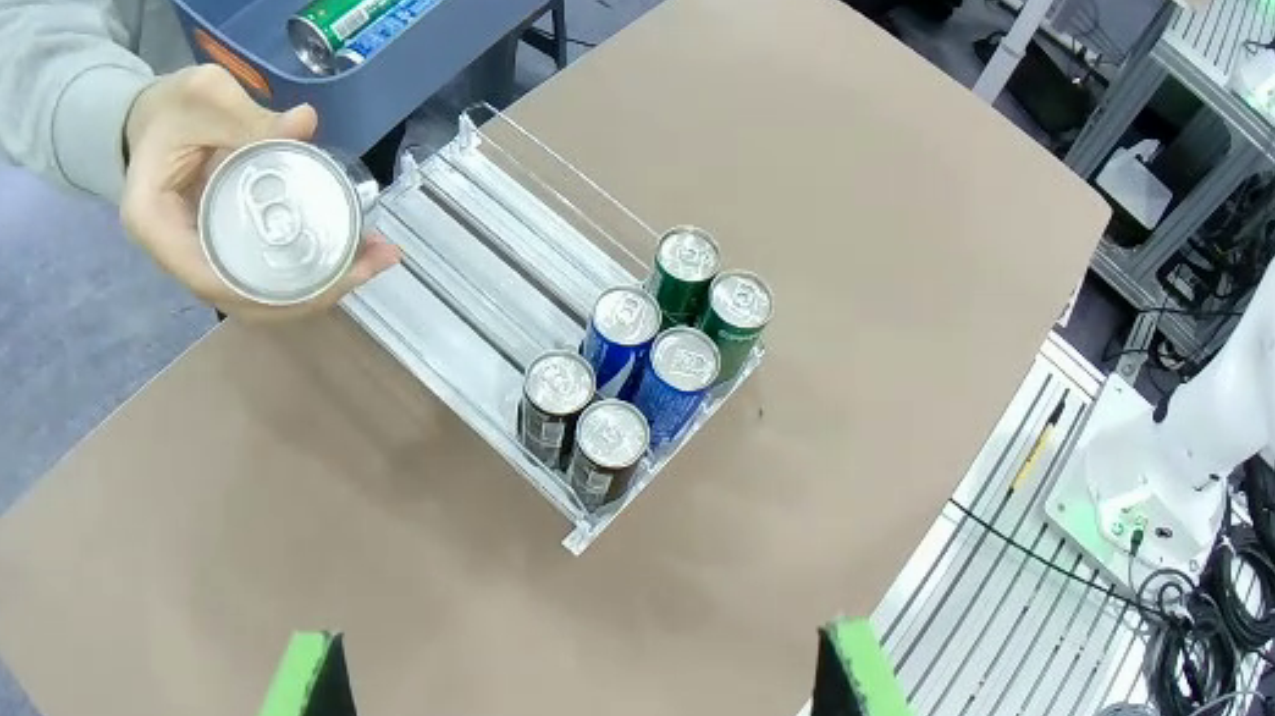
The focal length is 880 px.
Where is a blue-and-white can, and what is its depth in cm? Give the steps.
Location: (682, 367)
Endpoints: (646, 372), (700, 402)
Apparent size = sqrt((700 - 646)**2 + (402 - 372)**2) = 62 px
True size ~ 4.4 cm
Distance from the camera = focal length * true size / apparent size = 880 * 4.4 / 62 = 62.5 cm
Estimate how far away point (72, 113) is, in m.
0.40
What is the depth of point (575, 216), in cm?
84.6
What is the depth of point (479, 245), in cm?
81.4
